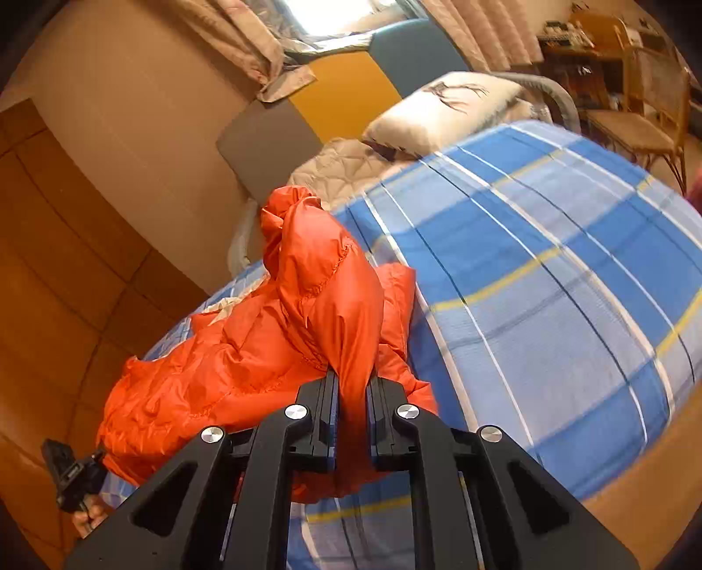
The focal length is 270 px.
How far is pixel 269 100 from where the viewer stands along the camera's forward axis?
2.801ft

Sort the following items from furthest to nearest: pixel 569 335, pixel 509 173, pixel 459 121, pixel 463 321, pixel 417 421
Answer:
1. pixel 459 121
2. pixel 509 173
3. pixel 463 321
4. pixel 569 335
5. pixel 417 421

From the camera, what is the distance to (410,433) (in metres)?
0.067

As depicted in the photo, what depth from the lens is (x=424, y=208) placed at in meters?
0.371

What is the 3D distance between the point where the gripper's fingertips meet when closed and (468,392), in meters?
0.116

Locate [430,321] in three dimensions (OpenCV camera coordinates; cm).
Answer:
(7.4, 2.6, 24.6)

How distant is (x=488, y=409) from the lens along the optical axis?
0.562 feet

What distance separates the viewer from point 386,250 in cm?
35.5

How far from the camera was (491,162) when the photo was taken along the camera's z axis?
1.121 feet

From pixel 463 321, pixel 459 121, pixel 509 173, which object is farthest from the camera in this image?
pixel 459 121

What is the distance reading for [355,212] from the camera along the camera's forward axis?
18.65 inches

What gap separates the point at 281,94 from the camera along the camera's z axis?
2.775 ft

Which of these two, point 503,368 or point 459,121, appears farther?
point 459,121

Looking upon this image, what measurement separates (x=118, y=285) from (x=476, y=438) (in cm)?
171.5

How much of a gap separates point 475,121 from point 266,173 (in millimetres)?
805

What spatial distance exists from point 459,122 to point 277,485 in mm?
811

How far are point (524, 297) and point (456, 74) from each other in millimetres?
918

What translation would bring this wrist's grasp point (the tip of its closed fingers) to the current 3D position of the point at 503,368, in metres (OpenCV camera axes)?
(0.118, 0.022, 0.055)

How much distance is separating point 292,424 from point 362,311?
0.051 metres

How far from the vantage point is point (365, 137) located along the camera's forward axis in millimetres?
786

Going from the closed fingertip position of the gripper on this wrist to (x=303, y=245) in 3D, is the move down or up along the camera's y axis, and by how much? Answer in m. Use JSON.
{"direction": "up", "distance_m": 0.060}

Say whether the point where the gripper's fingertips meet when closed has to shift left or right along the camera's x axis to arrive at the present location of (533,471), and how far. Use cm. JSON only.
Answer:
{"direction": "right", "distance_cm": 4.2}

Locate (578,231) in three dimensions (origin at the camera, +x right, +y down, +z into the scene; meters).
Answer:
(0.229, -0.063, 0.198)

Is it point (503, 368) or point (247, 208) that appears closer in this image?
point (503, 368)

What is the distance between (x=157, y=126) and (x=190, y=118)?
0.221 metres

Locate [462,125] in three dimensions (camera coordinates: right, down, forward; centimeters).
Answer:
(30.4, -46.0, 59.7)

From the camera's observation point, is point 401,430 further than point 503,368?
No
